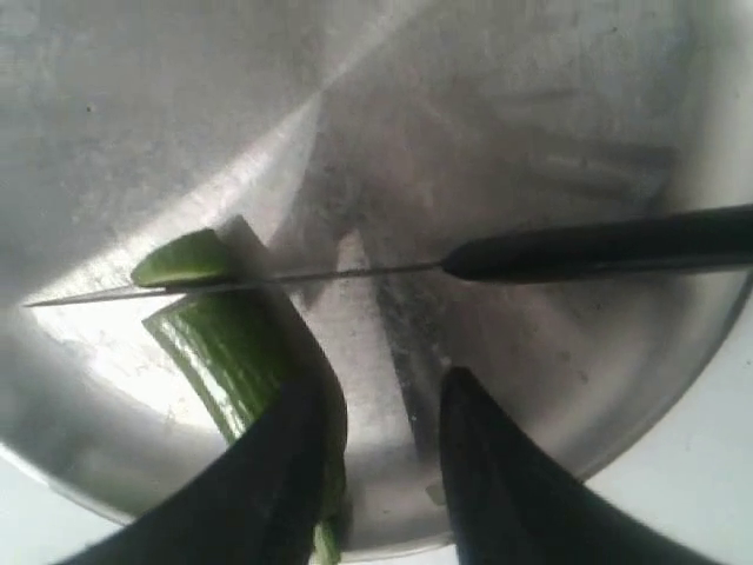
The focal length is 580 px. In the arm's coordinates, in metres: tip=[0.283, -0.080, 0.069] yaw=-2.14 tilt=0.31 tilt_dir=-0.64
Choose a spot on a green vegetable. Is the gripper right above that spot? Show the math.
Green vegetable: pixel (225, 354)
Going straight down, the gripper lands at: (376, 357)
Offset right in the image ≈ -0.033 m
Offset up in the image ≈ 0.011 m
Image right, in the arm's axes = (cos(yaw), sin(yaw)) = (cos(-2.14), sin(-2.14)) = (-0.539, -0.842)
Image up, in the arm's axes = (-sin(yaw), cos(yaw)) = (0.842, -0.539)
Move = offset right · image right + offset up · image up = -0.033 · (-0.539, -0.842) + 0.011 · (0.842, -0.539) = (0.027, 0.022) m
Goal = tip + move = (0.283, -0.080) + (0.027, 0.022) = (0.310, -0.058) m
Length of the move = √(0.027² + 0.022²) = 0.035 m
Lined up (within 0.02 m)? 0.035 ≥ 0.02, so no
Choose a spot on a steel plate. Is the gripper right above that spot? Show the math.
Steel plate: pixel (518, 131)
Going straight down, the gripper lands at: (376, 357)
Offset right in the image ≈ 0.041 m
Offset up in the image ≈ 0.066 m
Image right, in the arm's axes = (cos(yaw), sin(yaw)) = (cos(-2.14), sin(-2.14)) = (-0.539, -0.842)
Image up, in the arm's axes = (-sin(yaw), cos(yaw)) = (0.842, -0.539)
Move = offset right · image right + offset up · image up = 0.041 · (-0.539, -0.842) + 0.066 · (0.842, -0.539) = (0.033, -0.070) m
Goal = tip + move = (0.283, -0.080) + (0.033, -0.070) = (0.316, -0.150) m
Length of the move = √(0.033² + (-0.070)²) = 0.077 m
Lined up (within 0.02 m)? 0.077 ≥ 0.02, so no
